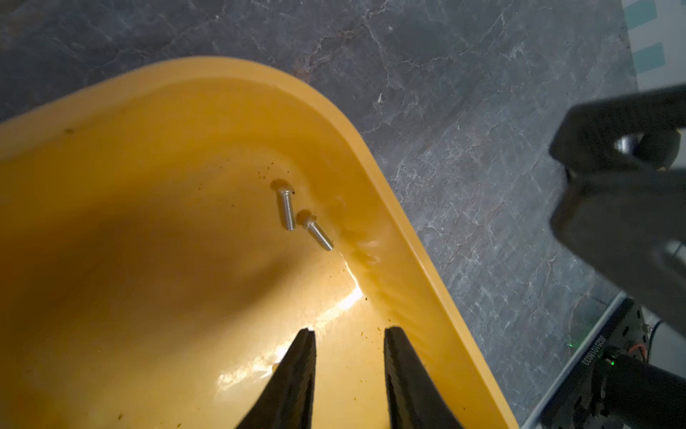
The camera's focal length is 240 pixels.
Tell the distance of the fingers tips to the screw at pixel (x=311, y=225). Answer: ~6.6 centimeters
